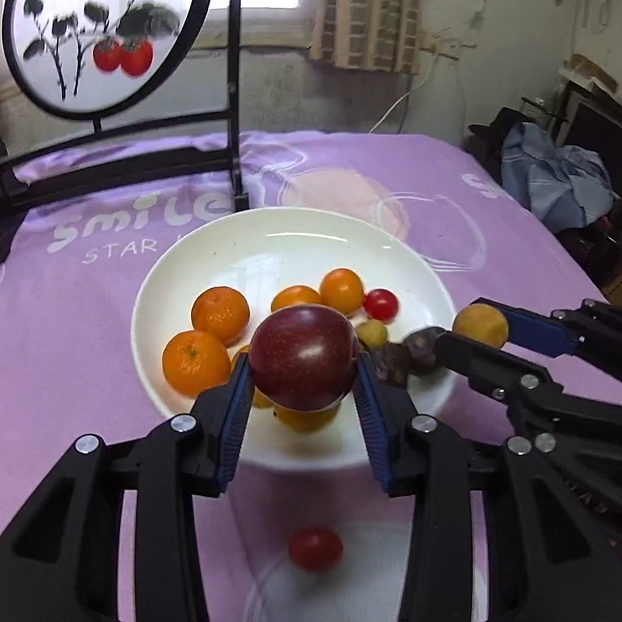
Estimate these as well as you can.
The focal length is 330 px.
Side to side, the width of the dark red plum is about 37 millimetres.
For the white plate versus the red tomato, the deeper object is the white plate.
